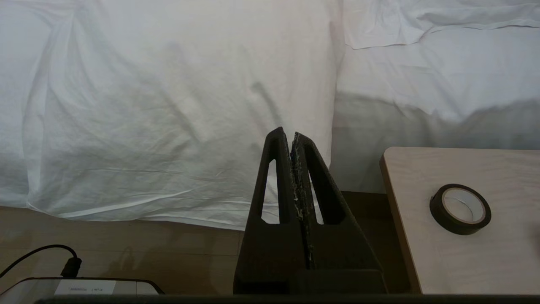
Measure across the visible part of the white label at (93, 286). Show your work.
Physical size ≈ 9.8 cm
Edge pixels: (58, 286), (114, 286)
Apparent size = 114 - 58 = 56 px
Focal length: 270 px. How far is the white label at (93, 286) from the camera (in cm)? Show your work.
Depth = focal length * physical size / apparent size = 270 * 9.8 / 56 = 47.2 cm
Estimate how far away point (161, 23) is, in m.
0.308
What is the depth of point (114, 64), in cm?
30.7
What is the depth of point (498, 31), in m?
0.402
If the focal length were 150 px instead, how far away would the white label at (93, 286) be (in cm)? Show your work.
Depth = focal length * physical size / apparent size = 150 * 9.8 / 56 = 26.2 cm
